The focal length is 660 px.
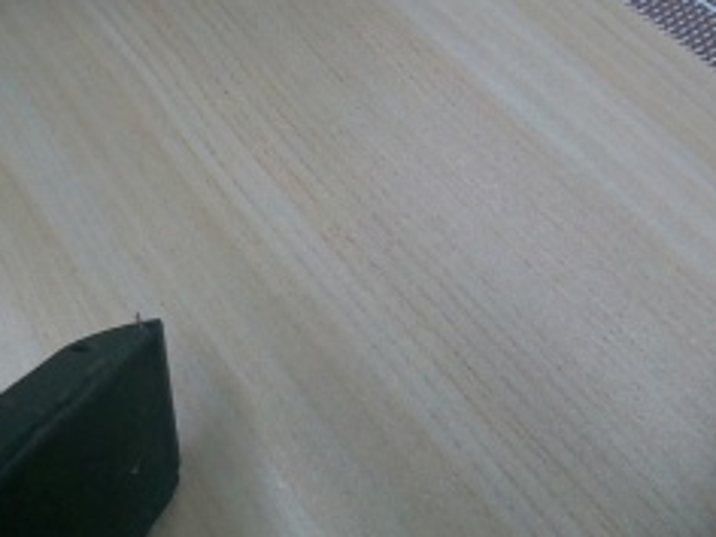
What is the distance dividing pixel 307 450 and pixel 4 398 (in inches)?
1.72

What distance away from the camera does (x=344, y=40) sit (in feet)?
0.456

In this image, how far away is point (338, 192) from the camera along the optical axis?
12.1 cm

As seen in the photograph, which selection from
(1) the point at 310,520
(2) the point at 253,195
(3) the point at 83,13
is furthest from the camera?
(3) the point at 83,13

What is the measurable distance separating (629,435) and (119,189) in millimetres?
98

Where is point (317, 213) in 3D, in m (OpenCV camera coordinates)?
(-0.007, -0.010, 0.119)

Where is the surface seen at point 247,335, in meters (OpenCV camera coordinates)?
(-0.018, 0.011, 0.110)

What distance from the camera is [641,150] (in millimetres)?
118

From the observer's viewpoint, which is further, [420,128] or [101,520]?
[420,128]

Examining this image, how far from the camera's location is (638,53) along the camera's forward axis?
13.0 centimetres

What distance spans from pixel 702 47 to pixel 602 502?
3.72 inches

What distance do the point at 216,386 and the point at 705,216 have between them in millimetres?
87

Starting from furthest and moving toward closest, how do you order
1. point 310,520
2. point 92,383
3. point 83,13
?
1. point 83,13
2. point 310,520
3. point 92,383

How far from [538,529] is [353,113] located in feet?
0.269

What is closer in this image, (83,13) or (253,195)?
(253,195)

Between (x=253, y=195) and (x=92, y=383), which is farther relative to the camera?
(x=253, y=195)

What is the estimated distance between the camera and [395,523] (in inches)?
3.64

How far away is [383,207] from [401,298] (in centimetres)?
1.8

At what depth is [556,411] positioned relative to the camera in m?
0.097

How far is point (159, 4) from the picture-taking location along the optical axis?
0.490ft

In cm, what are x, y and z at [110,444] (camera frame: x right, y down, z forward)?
(-2.6, 1.9, 7.3)

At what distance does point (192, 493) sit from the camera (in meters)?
0.098

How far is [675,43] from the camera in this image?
13.0 cm
